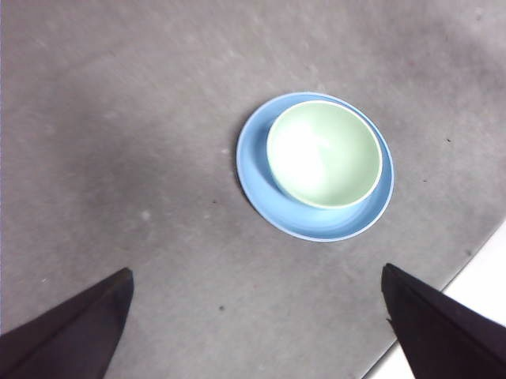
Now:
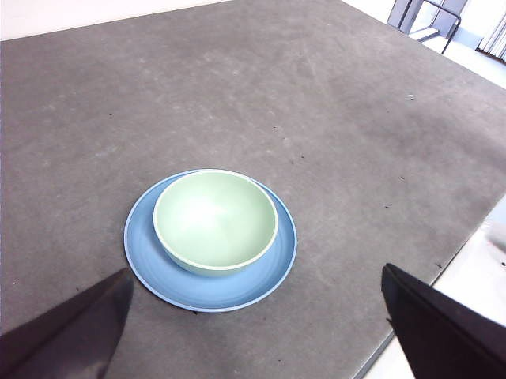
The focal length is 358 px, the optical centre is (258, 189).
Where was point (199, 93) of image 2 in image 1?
[217, 14]
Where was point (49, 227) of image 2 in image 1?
[66, 215]
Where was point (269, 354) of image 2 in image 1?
[292, 350]
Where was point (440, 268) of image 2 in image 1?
[469, 255]
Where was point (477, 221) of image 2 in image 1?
out of view
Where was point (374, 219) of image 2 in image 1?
[409, 197]
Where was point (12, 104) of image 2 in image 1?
out of view
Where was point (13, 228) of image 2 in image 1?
[28, 216]
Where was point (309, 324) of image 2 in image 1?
[331, 320]
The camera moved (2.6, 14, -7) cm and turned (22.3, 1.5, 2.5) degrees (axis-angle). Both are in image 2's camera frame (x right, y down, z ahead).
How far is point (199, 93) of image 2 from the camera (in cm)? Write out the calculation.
Match in image 1: (217, 14)
Lens distortion: small
Without the rotation = (217, 14) rotated by (-22.3, -1.5, -2.5) degrees = (208, 167)
Disparity in y = 167 - 93 = 74 px
Pixels from centre = 167 - 189 = -22 px
Depth = (focal length × move down - pixels from centre × move ahead) / disparity = (358 × 14 - (-22) × (-7)) / 74 = (5012 - 154) / 74 = 4858 / 74 = 65.6 cm
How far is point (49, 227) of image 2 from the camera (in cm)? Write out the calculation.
Match in image 1: (66, 215)
Lens distortion: small
Without the rotation = (66, 215) rotated by (-22.3, -1.5, -2.5) degrees = (34, 379)
Disparity in y = 379 - 227 = 152 px
Pixels from centre = 379 - 189 = 190 px
Depth = (focal length × move down - pixels from centre × move ahead) / disparity = (358 × 14 - 190 × (-7)) / 152 = (5012 - (-1330)) / 152 = 6342 / 152 = 41.7 cm
